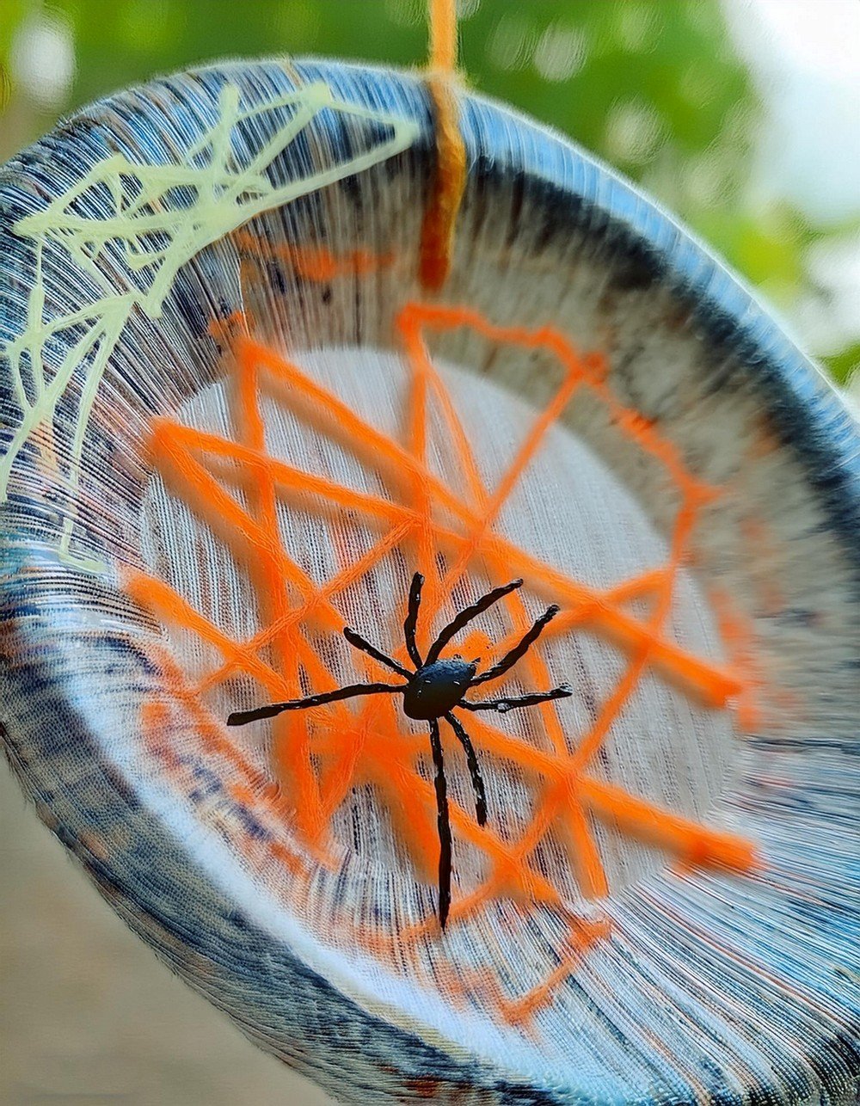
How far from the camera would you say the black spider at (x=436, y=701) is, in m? 0.234 metres
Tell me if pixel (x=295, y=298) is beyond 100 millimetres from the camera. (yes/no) Yes
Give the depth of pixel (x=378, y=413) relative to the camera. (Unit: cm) 27.6 centimetres
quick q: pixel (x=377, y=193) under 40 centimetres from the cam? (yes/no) Yes
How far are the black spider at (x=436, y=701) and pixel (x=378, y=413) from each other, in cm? 7.4 centimetres
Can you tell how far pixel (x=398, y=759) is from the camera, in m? 0.245 metres
